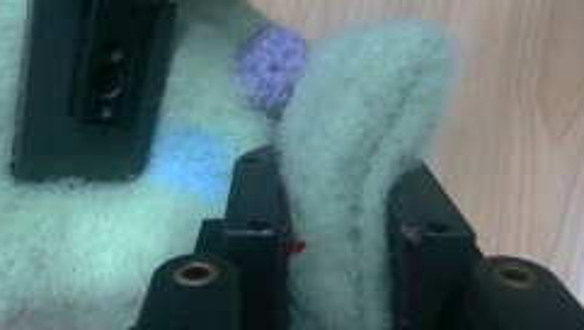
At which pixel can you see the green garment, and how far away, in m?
(6,212), 0.085 m

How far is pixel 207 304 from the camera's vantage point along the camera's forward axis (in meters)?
0.06

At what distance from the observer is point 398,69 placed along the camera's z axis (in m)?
0.09

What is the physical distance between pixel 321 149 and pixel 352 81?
0.042 ft

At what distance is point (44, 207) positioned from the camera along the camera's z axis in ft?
0.29

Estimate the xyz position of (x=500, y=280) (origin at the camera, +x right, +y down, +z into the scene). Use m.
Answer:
(0.028, 0.016, 0.072)

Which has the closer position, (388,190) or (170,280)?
(170,280)

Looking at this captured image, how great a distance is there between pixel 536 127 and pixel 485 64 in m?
0.04

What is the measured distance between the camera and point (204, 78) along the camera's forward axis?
0.11 metres

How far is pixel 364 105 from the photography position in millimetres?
89

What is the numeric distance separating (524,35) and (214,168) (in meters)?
0.20

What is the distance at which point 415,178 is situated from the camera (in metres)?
0.09

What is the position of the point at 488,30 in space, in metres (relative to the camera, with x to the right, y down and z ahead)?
(0.094, -0.064, 0.254)

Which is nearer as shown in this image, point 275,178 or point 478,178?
point 275,178

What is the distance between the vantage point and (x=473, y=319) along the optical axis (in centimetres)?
7.0

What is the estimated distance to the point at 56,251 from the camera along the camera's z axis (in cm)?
8.8

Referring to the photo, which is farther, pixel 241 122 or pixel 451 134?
pixel 451 134
